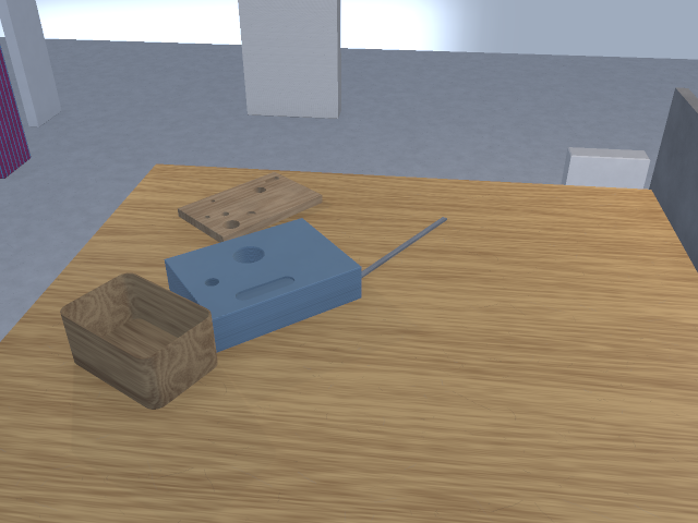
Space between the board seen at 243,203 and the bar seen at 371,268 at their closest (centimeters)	18.9
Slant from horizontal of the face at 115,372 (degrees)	90
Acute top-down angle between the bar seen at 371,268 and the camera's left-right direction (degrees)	50
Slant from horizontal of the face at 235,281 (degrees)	0
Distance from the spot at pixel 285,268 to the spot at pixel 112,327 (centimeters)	22.9
